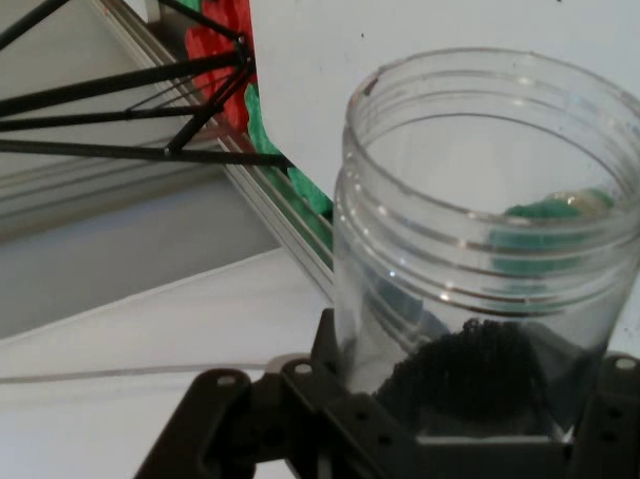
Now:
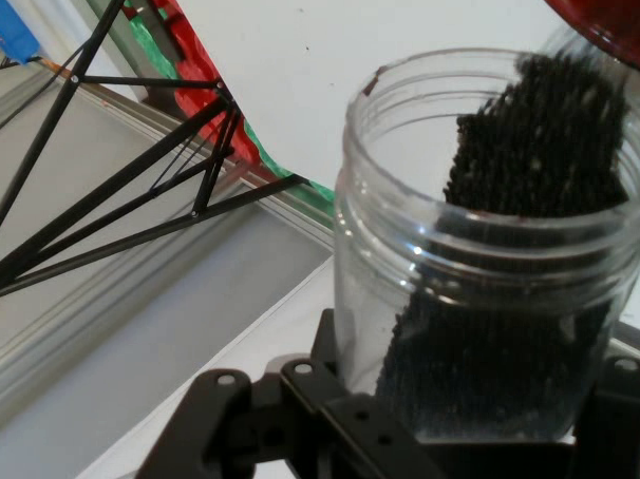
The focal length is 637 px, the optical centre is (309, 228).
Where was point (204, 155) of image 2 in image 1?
[190, 102]
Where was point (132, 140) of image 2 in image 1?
[118, 58]
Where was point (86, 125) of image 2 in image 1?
[78, 24]
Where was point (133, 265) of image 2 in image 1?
[77, 177]
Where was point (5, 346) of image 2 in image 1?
out of view
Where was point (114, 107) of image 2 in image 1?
[115, 19]
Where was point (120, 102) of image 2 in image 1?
[123, 17]
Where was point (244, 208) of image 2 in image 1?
[212, 168]
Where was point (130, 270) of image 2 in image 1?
[71, 181]
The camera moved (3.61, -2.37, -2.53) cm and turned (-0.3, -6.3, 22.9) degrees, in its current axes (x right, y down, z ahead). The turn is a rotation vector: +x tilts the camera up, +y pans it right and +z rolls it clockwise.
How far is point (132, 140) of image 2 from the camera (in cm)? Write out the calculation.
Match in image 1: (118, 58)
Lens distortion: small
With the camera's turn undone = (118, 58) rotated by (0.3, 6.3, -22.9) degrees = (141, 131)
Parallax in x = 141 - 132 = 9 px, too small to triangulate
Estimated depth ~ 182.1 cm
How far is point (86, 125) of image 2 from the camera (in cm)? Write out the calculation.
Match in image 1: (78, 24)
Lens distortion: small
With the camera's turn undone = (78, 24) rotated by (0.3, 6.3, -22.9) degrees = (94, 117)
Parallax in x = 94 - 86 = 8 px, too small to triangulate
Estimated depth ~ 208.6 cm
